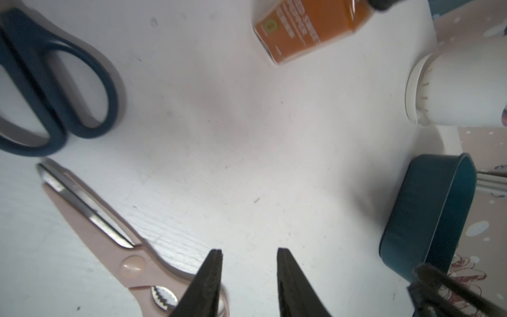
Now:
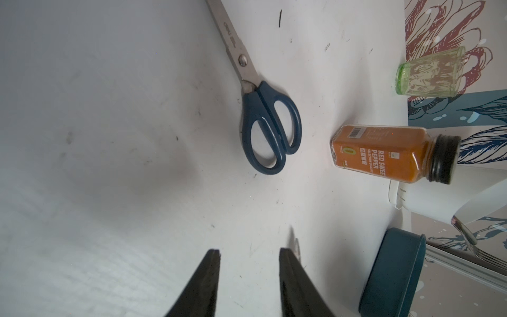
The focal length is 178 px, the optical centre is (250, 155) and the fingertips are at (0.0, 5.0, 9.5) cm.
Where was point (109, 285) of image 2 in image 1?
out of view
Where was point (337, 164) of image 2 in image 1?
[276, 61]
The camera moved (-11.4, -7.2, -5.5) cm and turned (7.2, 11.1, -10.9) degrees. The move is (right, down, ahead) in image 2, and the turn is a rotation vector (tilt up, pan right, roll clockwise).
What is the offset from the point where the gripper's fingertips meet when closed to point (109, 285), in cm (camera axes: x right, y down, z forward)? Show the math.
In image 1: out of view, so can't triangulate
Estimated depth ≈ 10.3 cm
Right of the camera ≈ -8.2 cm
Down from the camera ≈ 7.1 cm
From the fingertips = (right, down, depth) - fingertips = (-8.2, 7.1, 10.3) - (0.0, 5.0, 9.5) = (-8.2, 2.1, 0.8) cm
Between the fingers? no
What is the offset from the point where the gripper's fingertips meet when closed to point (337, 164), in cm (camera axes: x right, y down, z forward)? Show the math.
In image 1: (276, 61)
Lens distortion: small
With the camera's turn undone = (276, 61) rotated by (-7.2, -11.1, 10.9) degrees = (255, 92)
Disparity in x = 255 - 337 = -82 px
Pixels from centre = 255 - 250 = 5 px
Depth = (focal length × move right - pixels from centre × move ahead) / disparity = (178 × (-11.4) - 5 × (-5.5)) / (-82) = (-2029.2 - (-27.5)) / (-82) = -2001.7 / (-82) = 24.4 cm
Right of the camera = (x - centre x) × depth / focal length = (337 - 250) × 24.4 / 178 = 11.9 cm
Down from the camera = (y - centre y) × depth / focal length = (164 - 155) × 24.4 / 178 = 1.2 cm
From the fingertips = (right, down, depth) - fingertips = (11.9, 1.2, 24.4) - (0.0, 5.0, 9.5) = (11.9, -3.8, 14.9) cm
Between the fingers? no
